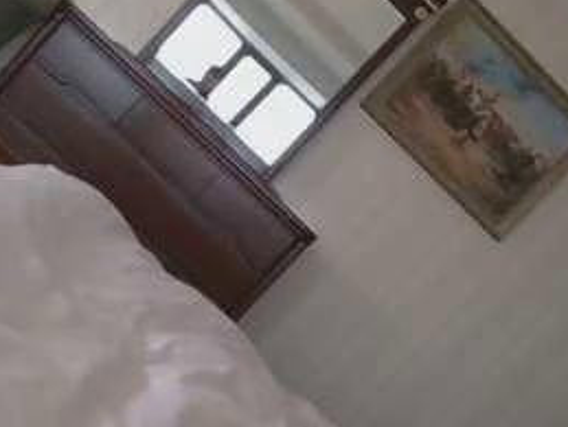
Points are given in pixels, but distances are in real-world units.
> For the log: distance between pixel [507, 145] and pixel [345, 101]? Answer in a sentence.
The distance from pixel [507, 145] to pixel [345, 101] is 0.681 metres.
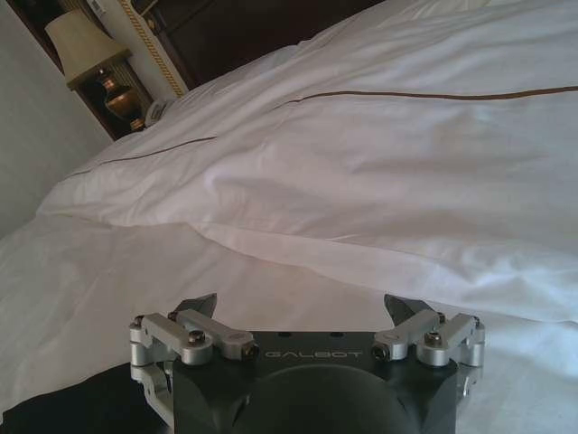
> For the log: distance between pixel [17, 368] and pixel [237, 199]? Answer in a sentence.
The distance from pixel [17, 368] to pixel [237, 199] is 0.338 metres.
